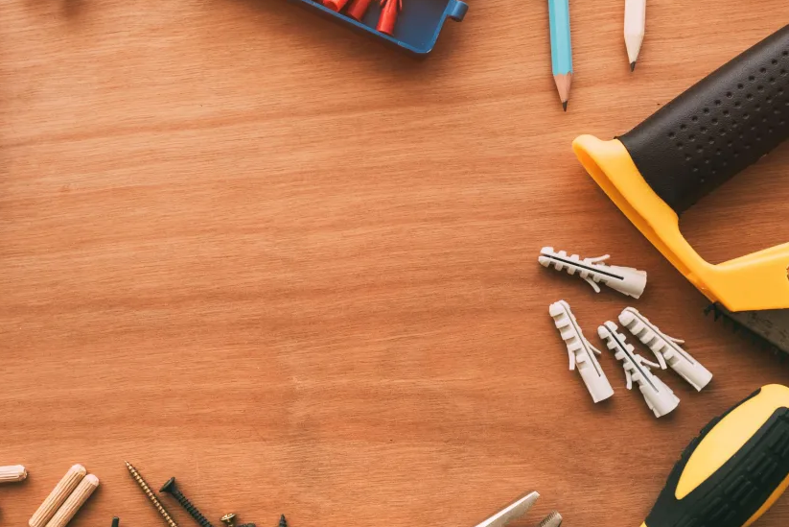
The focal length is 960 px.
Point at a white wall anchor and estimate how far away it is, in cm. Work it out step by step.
Position in the image: (596, 272)
Endpoints: (539, 253), (644, 286)
Size in the image = √((644 - 539)² + (286 - 253)²) = 110 px
Physical size ≈ 4.4 cm
Distance from the camera = focal length × physical size / size in the image = 960 × 4.4 / 110 = 38.4 cm
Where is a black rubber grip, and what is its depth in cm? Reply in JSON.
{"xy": [729, 486], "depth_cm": 35.8}
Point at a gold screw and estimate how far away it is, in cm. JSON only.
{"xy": [158, 505], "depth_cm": 39.6}
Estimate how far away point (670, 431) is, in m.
0.39
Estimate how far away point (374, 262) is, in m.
0.40
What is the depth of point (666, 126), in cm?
37.0
